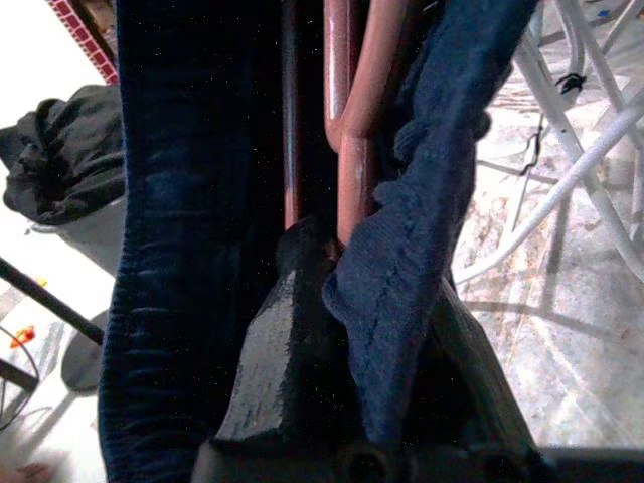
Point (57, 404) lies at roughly 107.0 cm from the camera.
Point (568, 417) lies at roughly 68.0 cm from the camera.
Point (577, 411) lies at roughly 68.1 cm from the camera.
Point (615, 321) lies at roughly 75.5 cm from the camera.
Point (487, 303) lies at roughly 86.4 cm from the camera.
